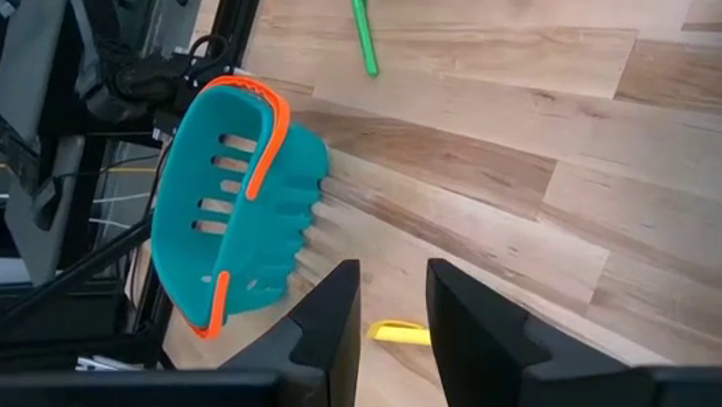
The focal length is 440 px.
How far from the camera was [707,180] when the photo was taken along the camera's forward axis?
0.782ft

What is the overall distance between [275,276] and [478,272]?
20.7cm

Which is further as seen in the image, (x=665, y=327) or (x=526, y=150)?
(x=526, y=150)

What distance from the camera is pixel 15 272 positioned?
2.84 m

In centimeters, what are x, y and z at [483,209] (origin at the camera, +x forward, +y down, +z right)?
(32.5, 0.5, 9.0)

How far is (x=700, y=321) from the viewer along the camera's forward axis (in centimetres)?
23.3

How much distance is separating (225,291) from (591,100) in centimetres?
31.6

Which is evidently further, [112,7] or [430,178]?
[112,7]

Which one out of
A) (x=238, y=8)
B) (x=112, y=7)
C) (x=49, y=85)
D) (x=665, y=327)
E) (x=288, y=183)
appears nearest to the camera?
(x=665, y=327)

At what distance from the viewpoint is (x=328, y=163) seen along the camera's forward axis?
44.6cm

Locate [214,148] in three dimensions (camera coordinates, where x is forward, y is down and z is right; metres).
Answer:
(0.494, -0.062, -0.164)

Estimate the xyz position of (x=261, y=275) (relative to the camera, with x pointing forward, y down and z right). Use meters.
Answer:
(0.419, 0.068, -0.094)

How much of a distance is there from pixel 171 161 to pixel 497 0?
0.35 metres

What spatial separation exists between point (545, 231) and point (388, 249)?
5.23 inches

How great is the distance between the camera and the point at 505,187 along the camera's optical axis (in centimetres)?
31.6

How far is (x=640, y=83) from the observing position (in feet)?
0.87

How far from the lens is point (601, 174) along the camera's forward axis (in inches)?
10.80

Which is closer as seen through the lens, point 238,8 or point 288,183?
point 288,183

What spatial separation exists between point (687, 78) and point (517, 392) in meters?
0.27

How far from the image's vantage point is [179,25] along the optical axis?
9.660 ft

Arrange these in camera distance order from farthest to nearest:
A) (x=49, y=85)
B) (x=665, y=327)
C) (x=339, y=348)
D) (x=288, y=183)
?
(x=49, y=85), (x=288, y=183), (x=665, y=327), (x=339, y=348)

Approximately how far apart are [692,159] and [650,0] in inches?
4.01

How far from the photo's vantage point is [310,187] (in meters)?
0.43
